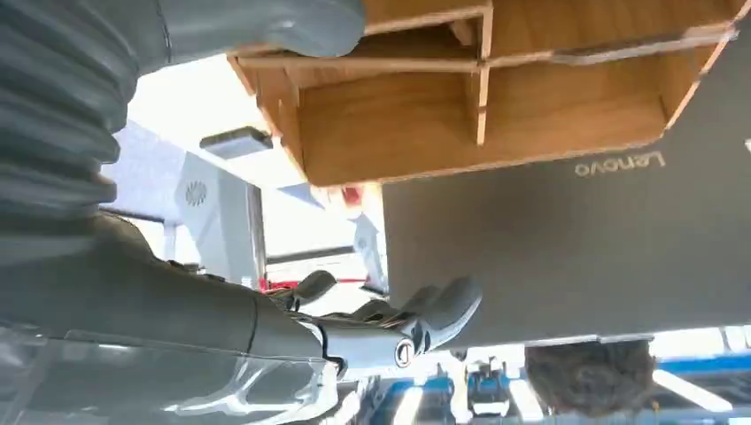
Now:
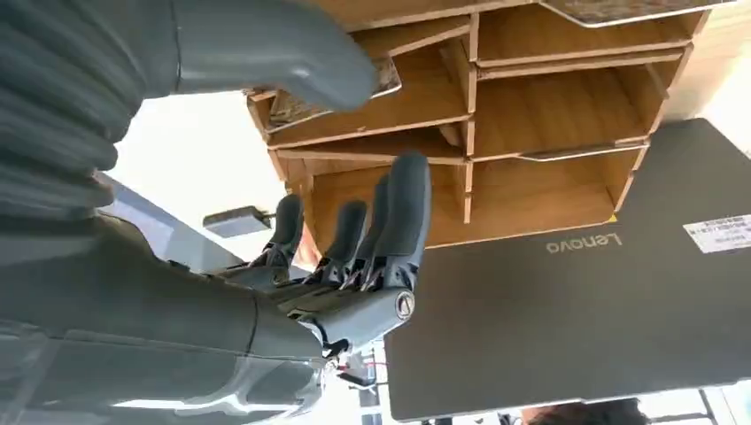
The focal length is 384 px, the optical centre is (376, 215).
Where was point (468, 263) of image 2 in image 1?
[482, 188]
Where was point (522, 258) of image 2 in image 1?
[545, 183]
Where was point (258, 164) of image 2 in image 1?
hidden
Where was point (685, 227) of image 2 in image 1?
[747, 144]
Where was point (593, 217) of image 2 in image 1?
[637, 134]
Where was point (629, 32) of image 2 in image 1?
out of view
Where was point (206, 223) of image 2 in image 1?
[204, 145]
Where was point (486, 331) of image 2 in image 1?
[499, 263]
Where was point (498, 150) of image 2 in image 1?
[522, 47]
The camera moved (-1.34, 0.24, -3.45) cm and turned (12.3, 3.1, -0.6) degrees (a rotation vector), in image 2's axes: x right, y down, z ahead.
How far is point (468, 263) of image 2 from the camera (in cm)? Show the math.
In image 1: (482, 188)
Lens distortion: small
Corrected for the turn = (482, 188) rotated by (-12.3, -3.1, 0.6) degrees = (460, 272)
Parallax in y = 272 - 263 = 9 px, too small to triangulate
Depth ~ 33.4 cm
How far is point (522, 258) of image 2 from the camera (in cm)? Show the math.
In image 1: (545, 183)
Lens distortion: small
Corrected for the turn = (545, 183) rotated by (-12.3, -3.1, 0.6) degrees = (521, 267)
Parallax in y = 267 - 258 = 9 px, too small to triangulate
Depth ~ 32.9 cm
